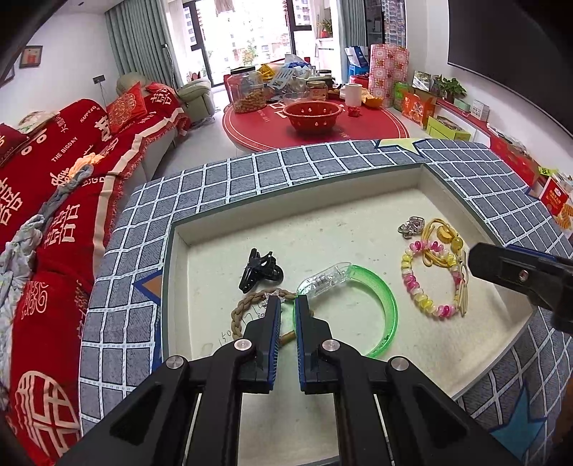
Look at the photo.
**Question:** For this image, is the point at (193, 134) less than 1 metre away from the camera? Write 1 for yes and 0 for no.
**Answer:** 0

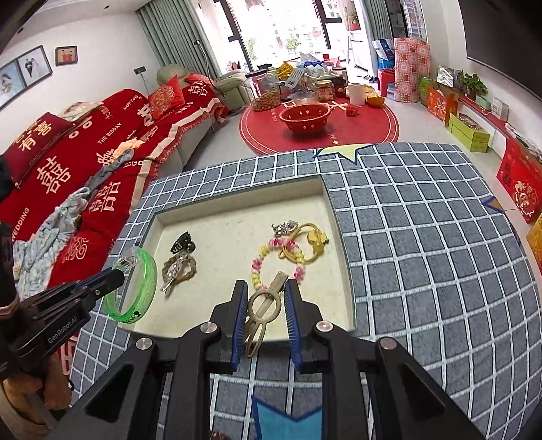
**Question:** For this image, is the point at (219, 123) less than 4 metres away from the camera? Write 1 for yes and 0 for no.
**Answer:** 1

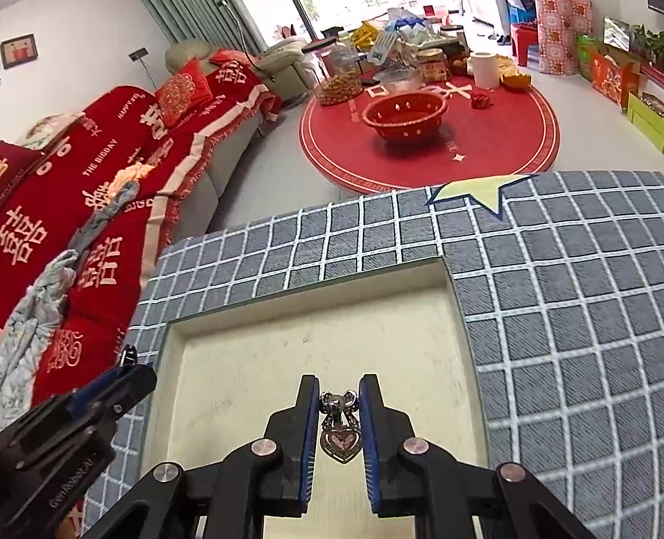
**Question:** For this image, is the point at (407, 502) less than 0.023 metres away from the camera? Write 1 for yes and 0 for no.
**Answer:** 0

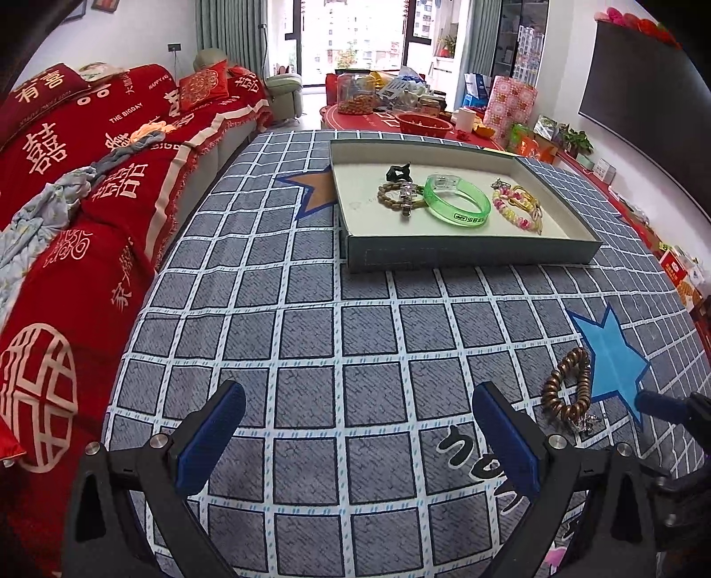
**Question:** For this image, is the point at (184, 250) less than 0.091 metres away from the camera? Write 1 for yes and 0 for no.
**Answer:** 0

